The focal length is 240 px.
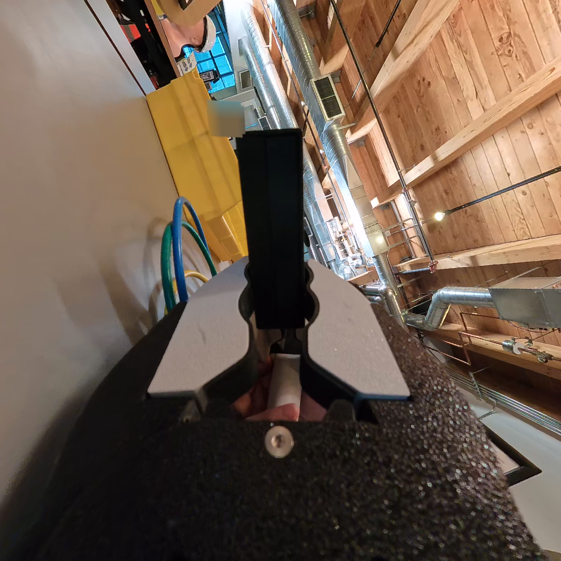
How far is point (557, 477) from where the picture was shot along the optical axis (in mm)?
2086

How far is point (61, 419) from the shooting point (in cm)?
7.0

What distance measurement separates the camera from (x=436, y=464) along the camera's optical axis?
4.6 centimetres

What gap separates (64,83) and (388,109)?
14.738 ft

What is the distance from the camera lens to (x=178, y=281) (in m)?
0.155

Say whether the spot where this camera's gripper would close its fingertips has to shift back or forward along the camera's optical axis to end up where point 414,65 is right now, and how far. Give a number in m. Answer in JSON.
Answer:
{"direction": "forward", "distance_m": 2.703}

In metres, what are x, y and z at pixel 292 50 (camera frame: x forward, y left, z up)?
(3.807, -0.201, 3.712)

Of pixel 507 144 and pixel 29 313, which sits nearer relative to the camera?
pixel 29 313

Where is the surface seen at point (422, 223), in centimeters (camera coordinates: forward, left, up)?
(374.9, -226.9, 90.1)

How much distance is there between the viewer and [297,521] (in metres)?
0.039

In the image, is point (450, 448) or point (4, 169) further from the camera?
point (4, 169)

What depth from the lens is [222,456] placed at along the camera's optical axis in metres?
0.047

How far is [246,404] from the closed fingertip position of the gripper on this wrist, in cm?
11.9

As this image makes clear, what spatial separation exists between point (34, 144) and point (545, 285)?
266.0 centimetres

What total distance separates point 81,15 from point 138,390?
38.6 centimetres

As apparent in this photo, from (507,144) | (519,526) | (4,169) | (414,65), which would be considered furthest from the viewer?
(414,65)

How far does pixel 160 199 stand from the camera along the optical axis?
25.9 centimetres

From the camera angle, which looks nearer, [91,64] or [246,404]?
[246,404]

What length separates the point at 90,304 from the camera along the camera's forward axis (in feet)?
0.324

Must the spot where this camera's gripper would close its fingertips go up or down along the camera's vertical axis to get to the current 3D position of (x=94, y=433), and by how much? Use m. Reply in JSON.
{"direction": "down", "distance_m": 0.046}

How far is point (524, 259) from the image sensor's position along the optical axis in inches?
86.16

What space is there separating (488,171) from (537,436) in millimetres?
2860

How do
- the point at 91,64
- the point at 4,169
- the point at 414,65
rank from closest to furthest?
the point at 4,169, the point at 91,64, the point at 414,65

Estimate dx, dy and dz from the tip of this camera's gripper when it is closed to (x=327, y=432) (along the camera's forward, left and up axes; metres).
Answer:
(-0.093, -0.011, -0.043)

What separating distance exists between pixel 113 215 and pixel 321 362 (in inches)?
6.08

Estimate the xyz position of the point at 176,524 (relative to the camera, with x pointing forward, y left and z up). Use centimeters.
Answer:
(3.9, 1.7, -4.0)

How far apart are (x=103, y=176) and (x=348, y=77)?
5.367 m
